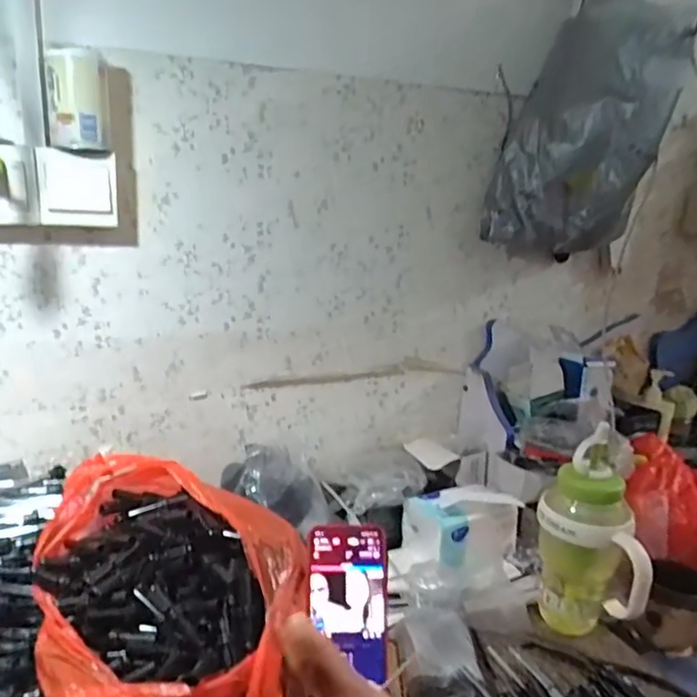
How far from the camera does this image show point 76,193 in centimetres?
68.6

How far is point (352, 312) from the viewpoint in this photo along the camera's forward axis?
93.0cm

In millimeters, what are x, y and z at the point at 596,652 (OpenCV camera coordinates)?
(298, 366, 703)

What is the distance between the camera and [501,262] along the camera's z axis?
1021mm

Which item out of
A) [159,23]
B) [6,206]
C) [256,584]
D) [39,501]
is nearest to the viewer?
[256,584]

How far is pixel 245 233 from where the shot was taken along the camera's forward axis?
822 millimetres

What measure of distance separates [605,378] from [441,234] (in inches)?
14.84

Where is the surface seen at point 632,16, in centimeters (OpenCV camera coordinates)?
(39.5, -46.2, 85.3)

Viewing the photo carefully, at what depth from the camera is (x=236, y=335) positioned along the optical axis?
0.851 m

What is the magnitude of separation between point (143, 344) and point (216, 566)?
1.166ft

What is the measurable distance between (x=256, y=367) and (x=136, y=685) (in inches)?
18.66

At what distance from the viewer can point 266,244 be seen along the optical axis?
837 millimetres

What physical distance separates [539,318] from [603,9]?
47.4 centimetres

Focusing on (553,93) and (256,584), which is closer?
(256,584)

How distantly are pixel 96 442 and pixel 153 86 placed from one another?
18.85 inches

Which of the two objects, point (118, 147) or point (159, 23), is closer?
point (118, 147)

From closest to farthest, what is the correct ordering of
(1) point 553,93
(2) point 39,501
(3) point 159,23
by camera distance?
(2) point 39,501, (3) point 159,23, (1) point 553,93

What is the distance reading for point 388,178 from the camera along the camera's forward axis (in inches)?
35.54

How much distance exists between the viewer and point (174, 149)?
75.7 centimetres

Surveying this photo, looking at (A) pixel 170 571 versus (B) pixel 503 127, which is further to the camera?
(B) pixel 503 127

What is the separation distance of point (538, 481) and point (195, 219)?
0.619m

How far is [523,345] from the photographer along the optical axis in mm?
1034

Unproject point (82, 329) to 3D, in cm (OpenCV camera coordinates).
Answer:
(-35.7, -2.6, 76.7)
